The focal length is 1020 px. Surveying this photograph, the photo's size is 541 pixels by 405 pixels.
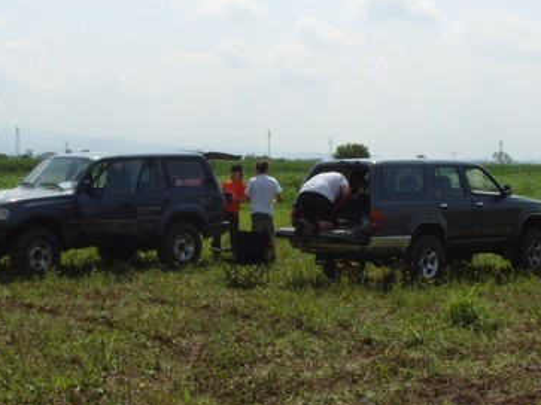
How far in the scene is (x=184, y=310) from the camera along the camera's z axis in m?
12.2

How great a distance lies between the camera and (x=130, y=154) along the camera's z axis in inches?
654

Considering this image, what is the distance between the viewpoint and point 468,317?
11.3m

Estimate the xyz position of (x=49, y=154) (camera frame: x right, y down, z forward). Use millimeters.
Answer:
(-3811, -835, 17614)

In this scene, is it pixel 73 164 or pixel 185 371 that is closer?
pixel 185 371

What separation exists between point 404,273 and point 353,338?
484 centimetres

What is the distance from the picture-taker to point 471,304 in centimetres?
1138

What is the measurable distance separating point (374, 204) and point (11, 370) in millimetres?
6835

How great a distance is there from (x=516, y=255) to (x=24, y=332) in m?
8.63

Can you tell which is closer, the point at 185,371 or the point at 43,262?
the point at 185,371

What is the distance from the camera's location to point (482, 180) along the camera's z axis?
53.2 feet

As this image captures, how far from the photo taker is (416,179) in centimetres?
1506

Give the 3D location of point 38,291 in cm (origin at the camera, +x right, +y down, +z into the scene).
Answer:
(-313, 120, 1376)

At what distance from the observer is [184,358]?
9675 mm

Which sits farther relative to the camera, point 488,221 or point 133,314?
point 488,221

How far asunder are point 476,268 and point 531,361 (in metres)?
7.67

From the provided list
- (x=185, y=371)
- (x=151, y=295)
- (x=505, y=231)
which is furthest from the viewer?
(x=505, y=231)

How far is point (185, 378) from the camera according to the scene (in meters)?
8.78

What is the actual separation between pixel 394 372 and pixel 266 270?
6.89 metres

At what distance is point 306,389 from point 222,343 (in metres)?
1.94

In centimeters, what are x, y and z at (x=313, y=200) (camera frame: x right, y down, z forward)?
(62, -3, 1465)

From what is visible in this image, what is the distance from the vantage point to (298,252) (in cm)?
1919

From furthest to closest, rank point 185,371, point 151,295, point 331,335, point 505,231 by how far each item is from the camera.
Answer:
1. point 505,231
2. point 151,295
3. point 331,335
4. point 185,371
